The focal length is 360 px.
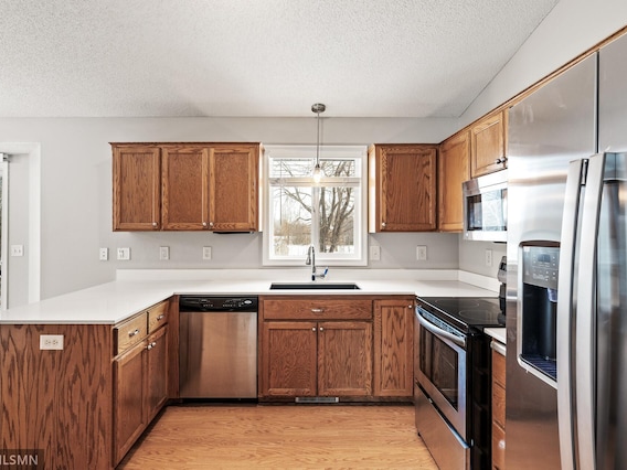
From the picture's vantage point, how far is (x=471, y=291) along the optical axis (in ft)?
9.14

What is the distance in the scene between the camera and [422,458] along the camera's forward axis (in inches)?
87.1

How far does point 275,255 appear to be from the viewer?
3.58 m

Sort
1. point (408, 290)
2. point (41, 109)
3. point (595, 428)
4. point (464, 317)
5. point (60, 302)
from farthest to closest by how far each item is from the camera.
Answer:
point (41, 109), point (408, 290), point (60, 302), point (464, 317), point (595, 428)

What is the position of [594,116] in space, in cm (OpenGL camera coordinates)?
(66, 28, -84)

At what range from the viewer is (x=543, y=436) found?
1.01 meters

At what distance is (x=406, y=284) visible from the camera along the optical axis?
10.4 feet

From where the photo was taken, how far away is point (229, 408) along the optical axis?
2827 millimetres

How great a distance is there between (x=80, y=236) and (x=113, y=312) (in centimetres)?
188

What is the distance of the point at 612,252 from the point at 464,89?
8.59 feet

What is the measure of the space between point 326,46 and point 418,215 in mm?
1564

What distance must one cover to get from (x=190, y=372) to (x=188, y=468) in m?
0.80

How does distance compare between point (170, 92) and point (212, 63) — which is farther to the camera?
point (170, 92)

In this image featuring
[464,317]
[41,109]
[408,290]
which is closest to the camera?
[464,317]

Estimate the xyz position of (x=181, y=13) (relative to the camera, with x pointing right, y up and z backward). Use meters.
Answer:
(-0.74, 1.24, -2.04)

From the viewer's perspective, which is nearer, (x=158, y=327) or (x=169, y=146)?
(x=158, y=327)

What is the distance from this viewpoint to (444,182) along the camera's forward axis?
3.05m

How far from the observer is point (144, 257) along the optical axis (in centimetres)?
351

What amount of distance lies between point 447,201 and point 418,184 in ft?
0.97

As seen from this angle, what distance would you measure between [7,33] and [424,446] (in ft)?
12.1

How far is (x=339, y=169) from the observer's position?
3.62 meters

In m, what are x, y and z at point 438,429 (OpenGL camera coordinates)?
(0.71, -1.10, -2.04)

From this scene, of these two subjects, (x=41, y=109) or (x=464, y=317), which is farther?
(x=41, y=109)
